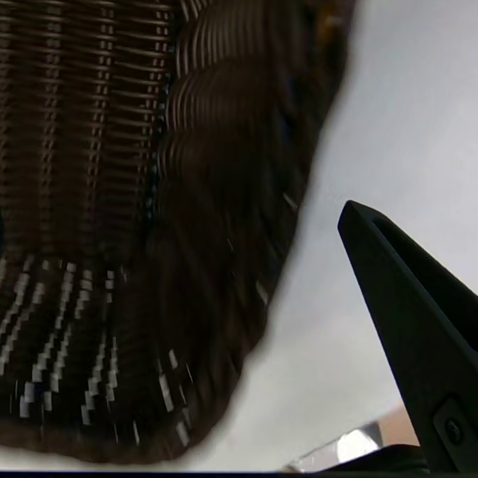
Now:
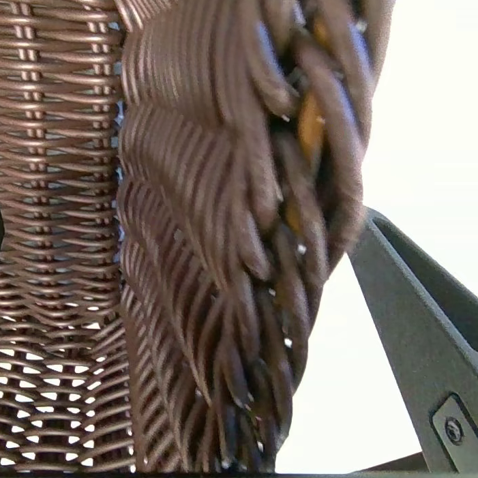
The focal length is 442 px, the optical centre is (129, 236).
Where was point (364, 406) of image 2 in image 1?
[338, 397]
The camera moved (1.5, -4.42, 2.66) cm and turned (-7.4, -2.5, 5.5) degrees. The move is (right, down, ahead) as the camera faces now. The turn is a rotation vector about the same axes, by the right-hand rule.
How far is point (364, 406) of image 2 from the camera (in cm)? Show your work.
Match in image 1: (338, 397)
Lens distortion: small
With the camera's turn undone = (338, 397) rotated by (7.4, 2.5, -5.5) degrees = (366, 317)
Shift in y = 317 - 406 = -89 px
Pixels from centre = 317 - 236 = 81 px
Depth = (focal length * move down - pixels from centre * move ahead) / shift = (442 * (-4.42) - 81 * 2.66) / (-89) = (-1953.64 - 215.46) / (-89) = -2169.1 / (-89) = 24.4 cm
